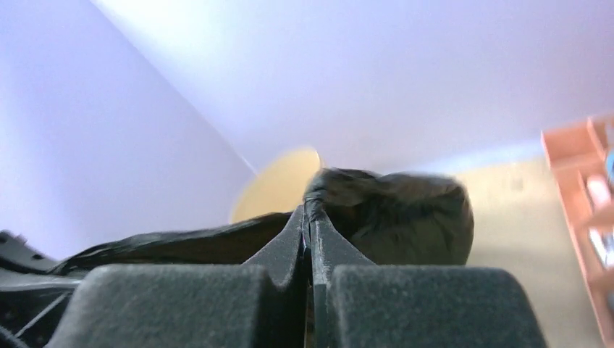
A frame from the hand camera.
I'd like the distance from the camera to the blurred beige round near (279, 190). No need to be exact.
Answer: 734 mm
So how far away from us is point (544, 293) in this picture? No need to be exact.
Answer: 446 mm
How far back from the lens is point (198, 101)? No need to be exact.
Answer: 896 mm
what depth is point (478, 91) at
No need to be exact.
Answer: 588 mm
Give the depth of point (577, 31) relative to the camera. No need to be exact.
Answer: 466 mm
